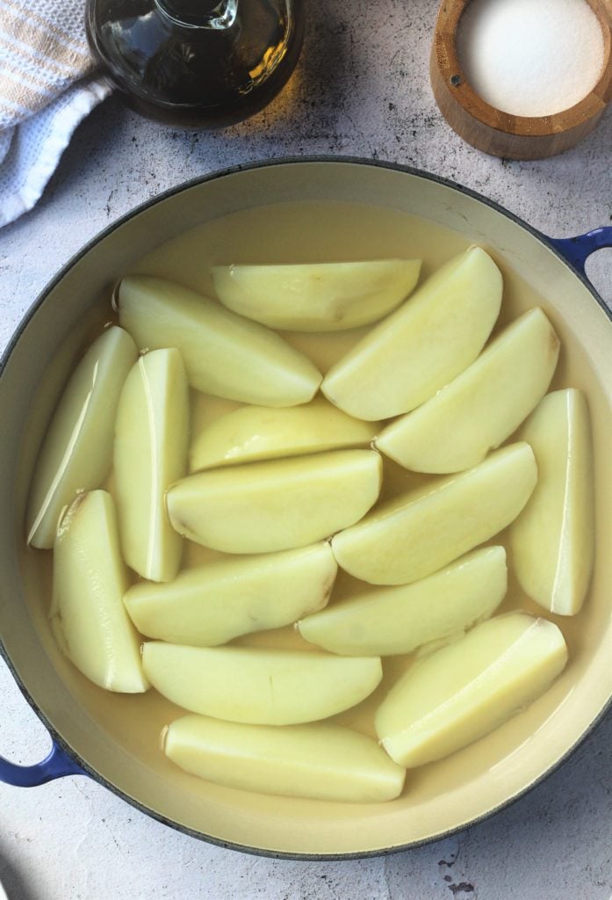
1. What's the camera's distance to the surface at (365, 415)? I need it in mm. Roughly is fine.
535
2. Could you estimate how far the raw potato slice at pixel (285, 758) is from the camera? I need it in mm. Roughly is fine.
535
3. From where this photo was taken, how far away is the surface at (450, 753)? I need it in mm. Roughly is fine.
545
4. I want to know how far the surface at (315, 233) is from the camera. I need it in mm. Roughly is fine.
542
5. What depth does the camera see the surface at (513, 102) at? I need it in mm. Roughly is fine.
516
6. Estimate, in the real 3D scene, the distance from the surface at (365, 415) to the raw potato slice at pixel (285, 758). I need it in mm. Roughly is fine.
156
